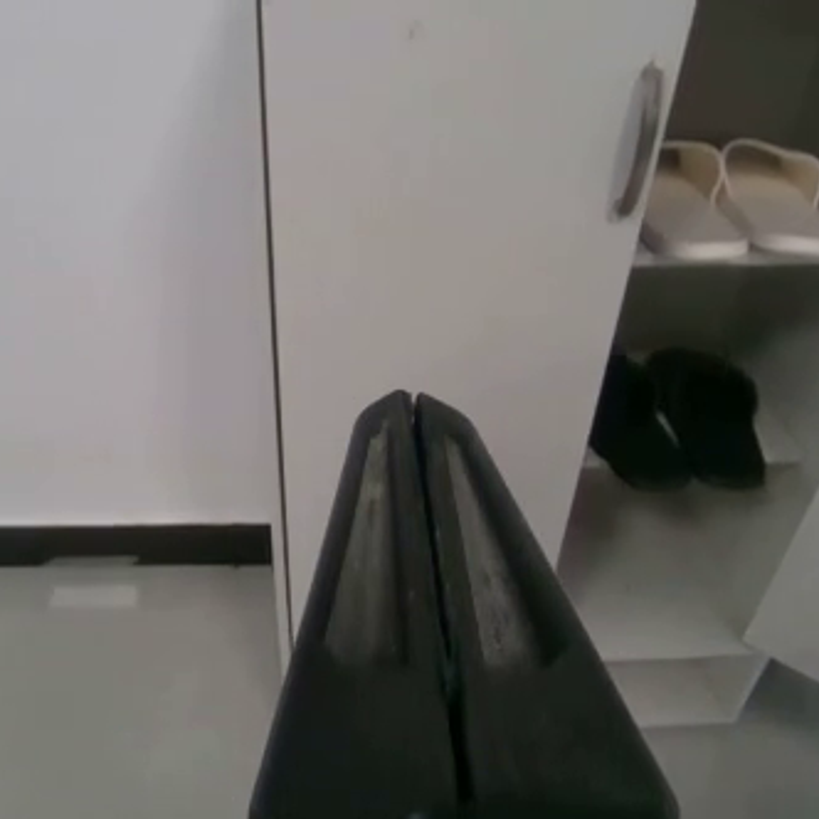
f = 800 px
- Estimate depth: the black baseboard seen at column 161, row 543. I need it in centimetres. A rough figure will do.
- 103 cm.
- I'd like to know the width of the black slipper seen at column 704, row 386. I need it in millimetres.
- 83 mm.
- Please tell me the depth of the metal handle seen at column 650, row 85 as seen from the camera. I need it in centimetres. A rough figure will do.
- 44 cm.
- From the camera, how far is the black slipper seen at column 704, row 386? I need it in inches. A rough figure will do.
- 31 in.
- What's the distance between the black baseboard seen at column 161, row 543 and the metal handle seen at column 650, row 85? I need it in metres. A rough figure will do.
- 0.78 m.
